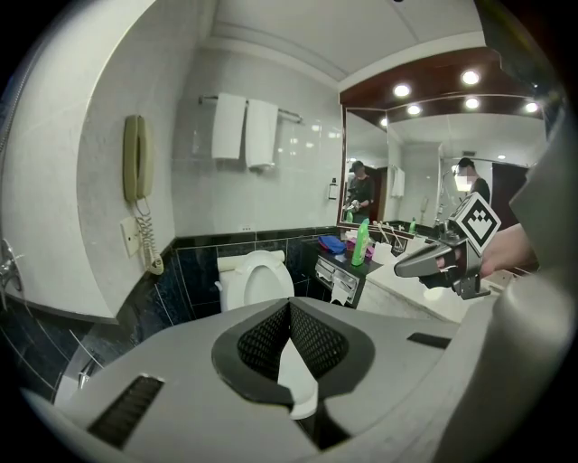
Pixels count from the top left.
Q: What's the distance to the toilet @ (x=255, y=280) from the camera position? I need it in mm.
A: About 653 mm.
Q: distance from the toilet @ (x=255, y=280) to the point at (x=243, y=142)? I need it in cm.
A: About 75.2 cm.
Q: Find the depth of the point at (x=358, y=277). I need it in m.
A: About 0.599 m.
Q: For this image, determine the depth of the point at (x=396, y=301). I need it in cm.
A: About 42.1 cm.
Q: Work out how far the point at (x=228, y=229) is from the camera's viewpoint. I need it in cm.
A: About 74.7 cm.
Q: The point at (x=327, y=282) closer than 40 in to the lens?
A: Yes.
